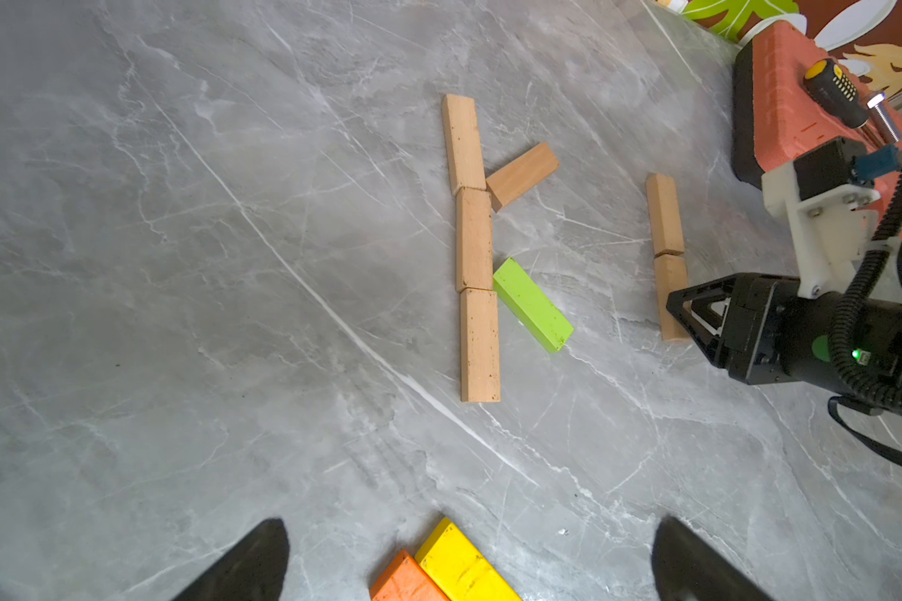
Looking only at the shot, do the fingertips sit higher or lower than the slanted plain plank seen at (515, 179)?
Lower.
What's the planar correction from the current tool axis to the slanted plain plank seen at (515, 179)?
4.0 cm right, 5.2 cm up.
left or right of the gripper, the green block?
Right.
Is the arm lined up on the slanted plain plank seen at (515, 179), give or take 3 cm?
No.
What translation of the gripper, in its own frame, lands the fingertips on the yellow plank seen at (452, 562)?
0.8 cm left, 13.2 cm down, 8.1 cm forward.
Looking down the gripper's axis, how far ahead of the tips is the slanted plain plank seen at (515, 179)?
26.3 cm.
